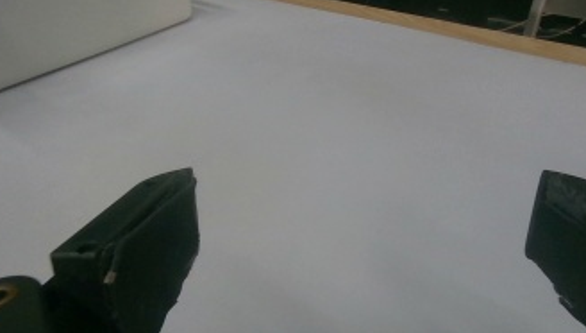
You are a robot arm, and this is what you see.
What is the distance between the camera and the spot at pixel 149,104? 35.0 centimeters
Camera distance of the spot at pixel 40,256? 22.8 centimeters
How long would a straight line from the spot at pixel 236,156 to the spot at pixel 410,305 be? 15.8 centimeters
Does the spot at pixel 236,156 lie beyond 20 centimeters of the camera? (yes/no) yes
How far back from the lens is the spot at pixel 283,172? 26.5 centimeters
